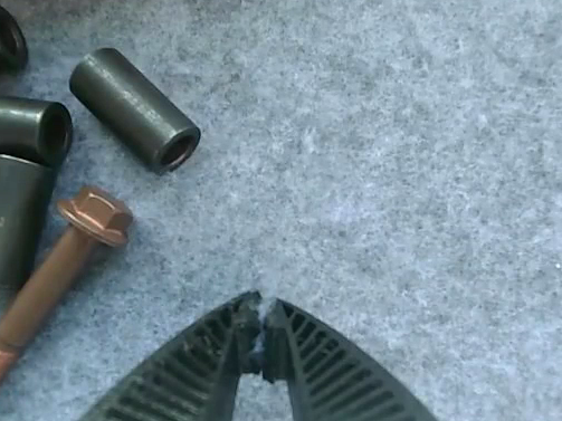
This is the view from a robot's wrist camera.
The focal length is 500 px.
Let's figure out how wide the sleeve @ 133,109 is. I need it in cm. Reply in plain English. The sleeve @ 133,109 is approximately 1.7 centimetres in width.
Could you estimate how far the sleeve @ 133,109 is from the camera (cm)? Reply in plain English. Seen from the camera, the sleeve @ 133,109 lies at a depth of 13.4 centimetres.
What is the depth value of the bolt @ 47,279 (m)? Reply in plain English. The bolt @ 47,279 lies at roughly 0.127 metres from the camera.
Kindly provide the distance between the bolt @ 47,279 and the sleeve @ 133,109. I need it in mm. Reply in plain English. The 3D distance between the bolt @ 47,279 and the sleeve @ 133,109 comes to 48 millimetres.
